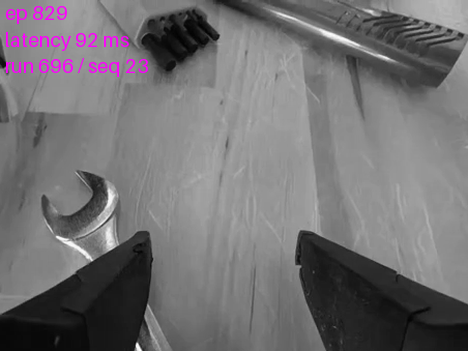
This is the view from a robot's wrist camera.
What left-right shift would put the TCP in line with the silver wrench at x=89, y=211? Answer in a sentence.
Measured sideways from the fingers, the position of the silver wrench at x=89, y=211 is 0.052 m left.
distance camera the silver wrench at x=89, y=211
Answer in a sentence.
The z-distance from the camera to the silver wrench at x=89, y=211 is 0.128 m.
